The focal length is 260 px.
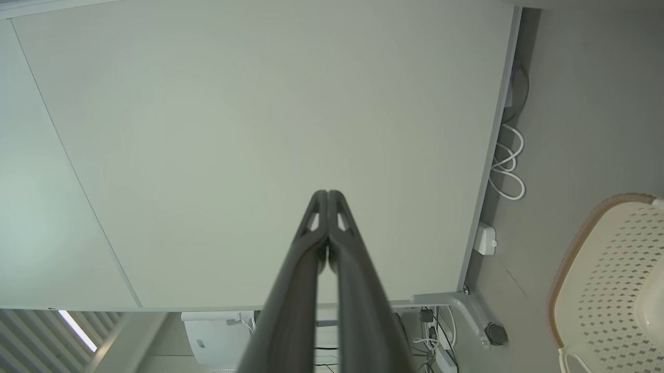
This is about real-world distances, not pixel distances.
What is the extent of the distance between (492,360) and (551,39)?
0.96 metres

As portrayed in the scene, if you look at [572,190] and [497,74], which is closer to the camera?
[572,190]

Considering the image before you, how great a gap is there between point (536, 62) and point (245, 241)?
911 mm

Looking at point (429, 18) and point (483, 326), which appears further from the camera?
point (483, 326)

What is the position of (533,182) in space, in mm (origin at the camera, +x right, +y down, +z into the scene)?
(508, -6, 617)

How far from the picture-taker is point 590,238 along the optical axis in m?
0.34

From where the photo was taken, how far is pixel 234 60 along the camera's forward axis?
1.860ft

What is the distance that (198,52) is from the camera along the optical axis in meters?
0.56

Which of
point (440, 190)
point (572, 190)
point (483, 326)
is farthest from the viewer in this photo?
point (483, 326)

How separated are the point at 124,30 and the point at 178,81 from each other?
148 millimetres

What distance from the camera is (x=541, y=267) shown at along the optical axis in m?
0.60

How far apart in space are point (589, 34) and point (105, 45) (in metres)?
1.00

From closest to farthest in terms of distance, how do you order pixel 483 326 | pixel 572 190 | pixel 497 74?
1. pixel 572 190
2. pixel 497 74
3. pixel 483 326

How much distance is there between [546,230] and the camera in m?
0.58

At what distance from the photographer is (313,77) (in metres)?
0.59

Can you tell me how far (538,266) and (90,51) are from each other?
1.18 meters

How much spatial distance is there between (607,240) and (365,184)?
479 mm

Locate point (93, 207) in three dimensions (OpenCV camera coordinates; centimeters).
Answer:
(-69.6, 6.9, 72.0)

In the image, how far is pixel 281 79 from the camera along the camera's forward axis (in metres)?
0.59

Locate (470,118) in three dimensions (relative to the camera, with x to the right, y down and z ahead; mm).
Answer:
(353, -167, 631)

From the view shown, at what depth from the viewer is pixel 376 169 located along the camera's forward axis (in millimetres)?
687

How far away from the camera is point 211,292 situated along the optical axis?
2.878ft

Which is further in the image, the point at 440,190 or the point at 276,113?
the point at 440,190
